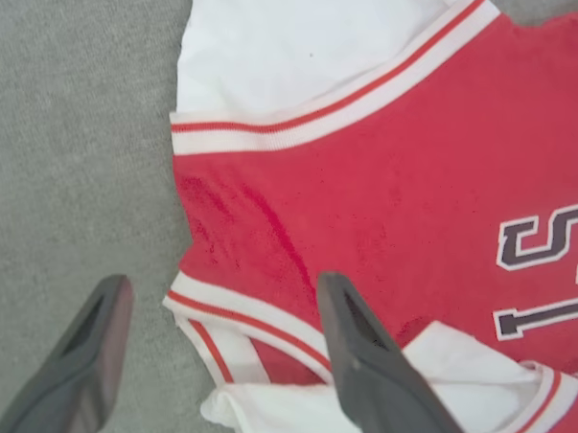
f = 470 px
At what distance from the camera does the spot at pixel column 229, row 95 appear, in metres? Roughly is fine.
0.22 m, roughly.
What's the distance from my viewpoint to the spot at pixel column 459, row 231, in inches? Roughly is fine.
About 9 in from the camera.
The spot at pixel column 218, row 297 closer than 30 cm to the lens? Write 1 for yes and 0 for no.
1
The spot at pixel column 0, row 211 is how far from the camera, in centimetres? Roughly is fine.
20 cm from the camera.
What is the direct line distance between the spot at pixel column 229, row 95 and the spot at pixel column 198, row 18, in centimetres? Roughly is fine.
4 cm
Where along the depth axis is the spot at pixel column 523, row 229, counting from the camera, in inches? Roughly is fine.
It's 9 in away.
